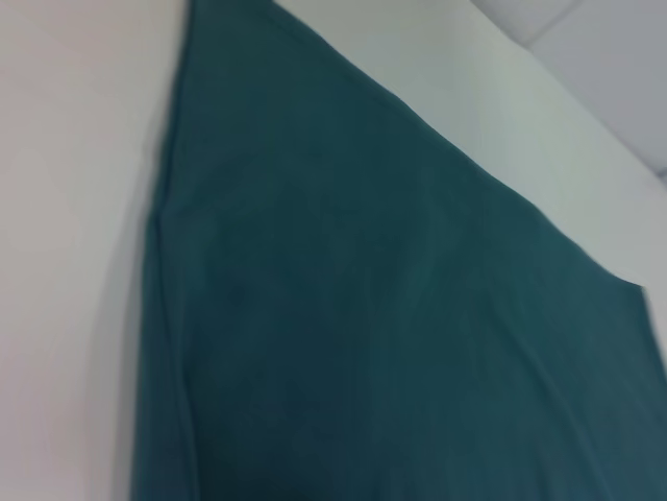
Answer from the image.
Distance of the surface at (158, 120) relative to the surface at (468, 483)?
approximately 23.5 centimetres
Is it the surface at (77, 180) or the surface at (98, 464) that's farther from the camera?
the surface at (77, 180)
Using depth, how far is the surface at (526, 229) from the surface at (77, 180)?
approximately 39.1 centimetres
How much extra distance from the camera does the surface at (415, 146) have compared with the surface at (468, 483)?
approximately 15.8 centimetres
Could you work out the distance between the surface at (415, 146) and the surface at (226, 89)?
approximately 17.5 centimetres
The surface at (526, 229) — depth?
approximately 54.1 centimetres
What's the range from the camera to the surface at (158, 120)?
approximately 30.7 centimetres
